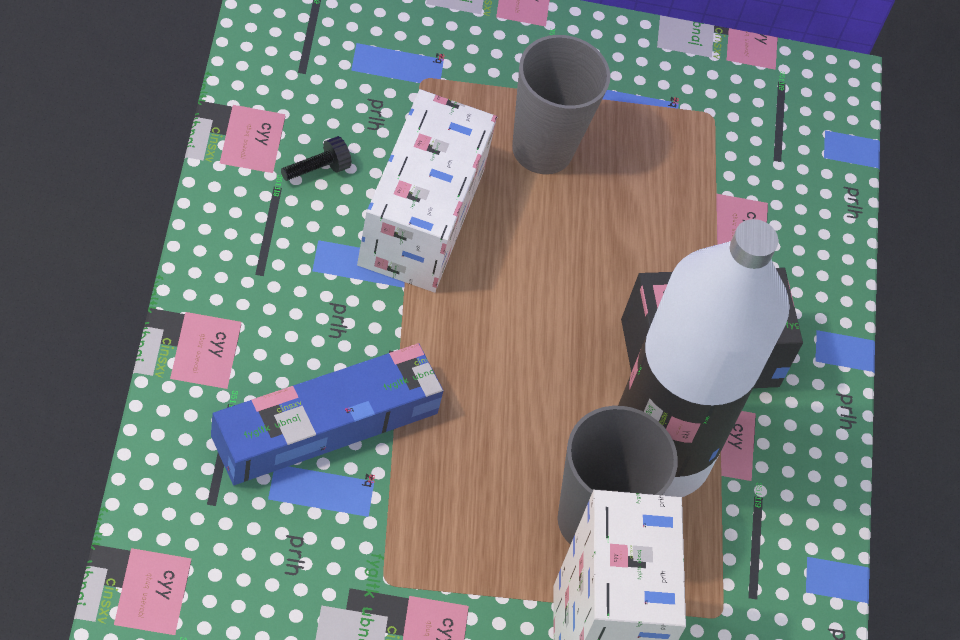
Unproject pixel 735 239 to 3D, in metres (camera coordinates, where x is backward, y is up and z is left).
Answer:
(-1.451, 0.054, -0.173)

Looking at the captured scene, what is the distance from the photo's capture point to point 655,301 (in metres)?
1.701

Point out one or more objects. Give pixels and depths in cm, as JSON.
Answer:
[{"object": "bottle", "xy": [709, 347], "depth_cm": 149.8}, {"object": "box", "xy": [623, 571], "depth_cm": 147.2}]

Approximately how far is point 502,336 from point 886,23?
1.313m

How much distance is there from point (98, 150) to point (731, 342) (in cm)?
128.9

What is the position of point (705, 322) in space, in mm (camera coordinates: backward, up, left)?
(-1491, -2, -157)

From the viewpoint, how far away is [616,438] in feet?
5.349

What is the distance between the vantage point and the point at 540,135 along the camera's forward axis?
1.787 meters

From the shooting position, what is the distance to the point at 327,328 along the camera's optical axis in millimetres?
1732

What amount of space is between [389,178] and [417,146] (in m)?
0.040

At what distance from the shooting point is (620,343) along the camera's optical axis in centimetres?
176.3

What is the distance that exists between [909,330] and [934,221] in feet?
0.569

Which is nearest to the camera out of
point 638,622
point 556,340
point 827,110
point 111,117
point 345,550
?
point 638,622

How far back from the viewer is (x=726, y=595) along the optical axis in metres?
1.659

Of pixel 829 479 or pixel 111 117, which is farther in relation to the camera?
pixel 111 117

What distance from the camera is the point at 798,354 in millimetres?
1784

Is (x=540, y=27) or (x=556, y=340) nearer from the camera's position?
(x=556, y=340)

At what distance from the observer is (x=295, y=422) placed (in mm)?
1638
